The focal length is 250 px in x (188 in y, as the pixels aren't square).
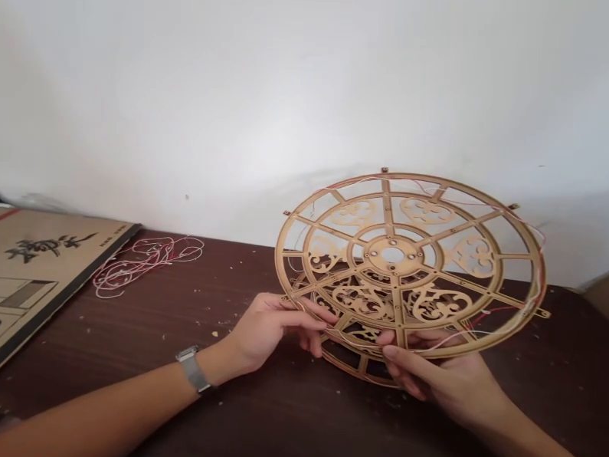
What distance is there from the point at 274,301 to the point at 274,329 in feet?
0.14

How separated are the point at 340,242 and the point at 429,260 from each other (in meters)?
0.09

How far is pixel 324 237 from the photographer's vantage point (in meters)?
0.30

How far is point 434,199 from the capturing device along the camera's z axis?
1.022 ft

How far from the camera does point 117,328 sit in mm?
310

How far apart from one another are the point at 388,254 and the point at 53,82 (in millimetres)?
609

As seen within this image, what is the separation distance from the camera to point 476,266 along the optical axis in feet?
0.94

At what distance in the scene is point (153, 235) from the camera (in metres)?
0.50

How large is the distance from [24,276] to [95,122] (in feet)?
1.21

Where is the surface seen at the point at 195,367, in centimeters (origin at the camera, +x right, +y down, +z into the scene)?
(-11.2, 18.8, 23.5)

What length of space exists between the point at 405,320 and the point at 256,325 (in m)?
0.15

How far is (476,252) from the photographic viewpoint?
29.2cm

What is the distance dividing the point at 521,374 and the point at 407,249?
0.921ft

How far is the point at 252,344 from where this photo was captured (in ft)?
0.80

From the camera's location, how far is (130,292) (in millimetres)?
364

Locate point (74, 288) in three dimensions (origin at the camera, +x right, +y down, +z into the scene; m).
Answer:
(-0.384, 0.133, 0.349)

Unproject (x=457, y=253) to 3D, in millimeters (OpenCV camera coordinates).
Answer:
(155, 35, 293)

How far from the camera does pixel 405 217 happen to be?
306 millimetres
